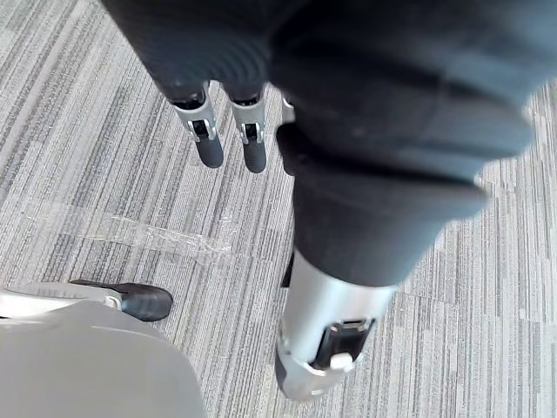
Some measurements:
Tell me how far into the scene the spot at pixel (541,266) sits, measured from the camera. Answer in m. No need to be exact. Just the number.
1.09

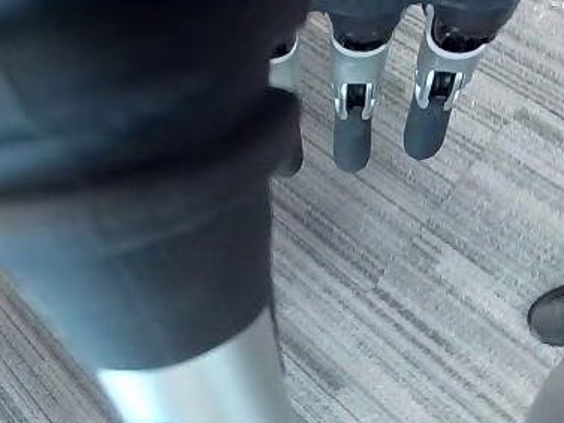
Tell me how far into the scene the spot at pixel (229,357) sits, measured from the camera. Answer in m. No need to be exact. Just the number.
0.06

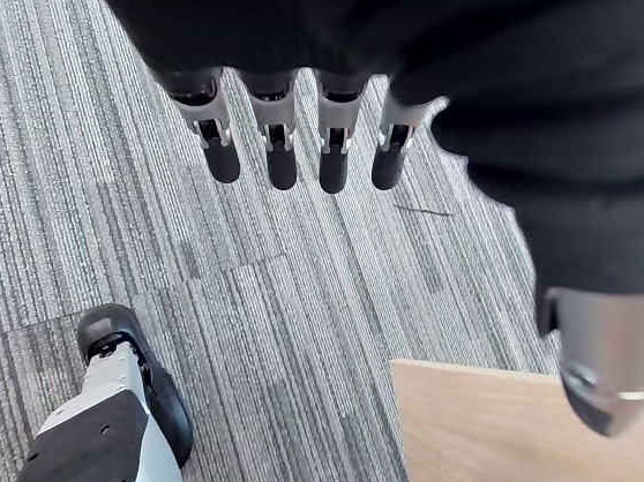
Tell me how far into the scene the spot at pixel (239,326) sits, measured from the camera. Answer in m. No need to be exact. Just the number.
0.44

